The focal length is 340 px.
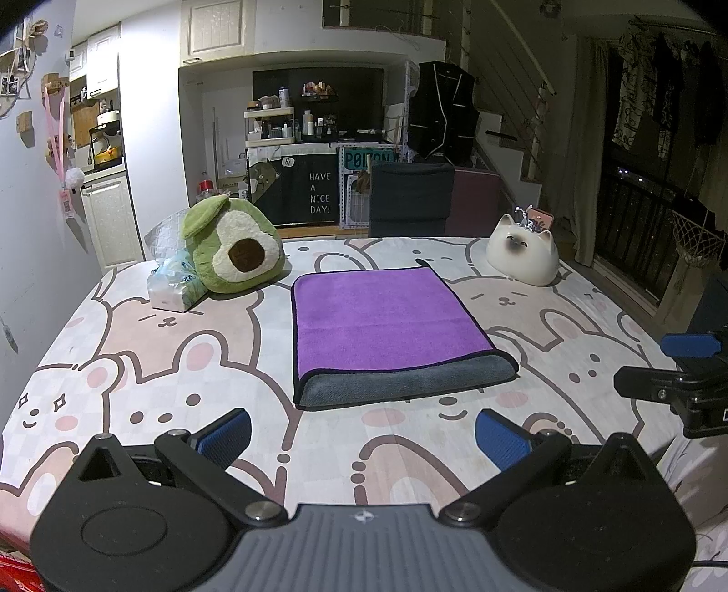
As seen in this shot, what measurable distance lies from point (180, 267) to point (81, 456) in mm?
541

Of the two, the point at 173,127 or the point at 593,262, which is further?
the point at 593,262

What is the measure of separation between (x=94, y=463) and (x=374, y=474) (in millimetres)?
287

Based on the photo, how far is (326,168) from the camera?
2055 mm

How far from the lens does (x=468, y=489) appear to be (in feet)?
1.010

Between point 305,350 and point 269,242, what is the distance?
252 millimetres

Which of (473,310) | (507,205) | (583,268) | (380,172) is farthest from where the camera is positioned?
(583,268)

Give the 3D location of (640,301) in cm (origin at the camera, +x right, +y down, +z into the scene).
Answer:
(228.2, -25.5, 209.1)

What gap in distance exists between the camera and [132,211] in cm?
185.2

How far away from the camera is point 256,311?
553 mm

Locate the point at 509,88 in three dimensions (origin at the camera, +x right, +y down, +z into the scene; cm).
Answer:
(104.0, -172.4, 177.8)

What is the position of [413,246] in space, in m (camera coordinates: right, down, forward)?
(0.123, -0.206, 0.794)

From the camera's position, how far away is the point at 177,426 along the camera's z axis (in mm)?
352

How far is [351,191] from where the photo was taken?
212.0 cm

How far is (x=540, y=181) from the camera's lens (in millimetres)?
2280

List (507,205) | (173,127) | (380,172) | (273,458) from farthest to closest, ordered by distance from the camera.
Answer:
(507,205)
(173,127)
(380,172)
(273,458)

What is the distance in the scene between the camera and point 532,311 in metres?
0.578

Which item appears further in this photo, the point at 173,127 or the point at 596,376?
the point at 173,127

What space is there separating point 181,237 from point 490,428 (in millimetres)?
586

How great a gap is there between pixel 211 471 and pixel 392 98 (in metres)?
2.577

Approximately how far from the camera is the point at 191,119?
1.753 metres

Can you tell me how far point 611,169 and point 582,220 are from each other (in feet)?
1.967
